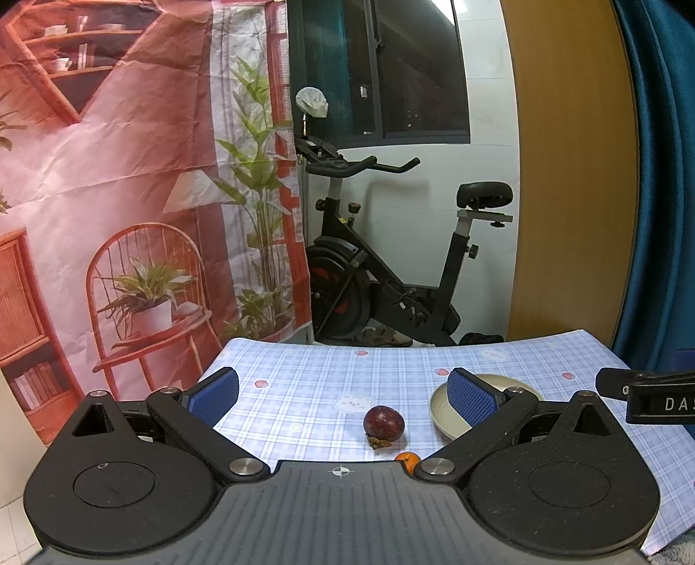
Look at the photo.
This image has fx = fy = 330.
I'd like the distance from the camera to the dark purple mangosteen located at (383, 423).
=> 0.420 m
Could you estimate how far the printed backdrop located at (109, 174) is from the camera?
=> 0.669 m
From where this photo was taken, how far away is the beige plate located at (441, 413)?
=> 0.478 m
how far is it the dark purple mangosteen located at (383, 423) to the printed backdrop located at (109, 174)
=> 0.881 m
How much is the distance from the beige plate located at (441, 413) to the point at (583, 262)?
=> 0.518 m
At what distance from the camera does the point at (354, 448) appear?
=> 0.439 m
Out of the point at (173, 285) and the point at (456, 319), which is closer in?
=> The point at (173, 285)
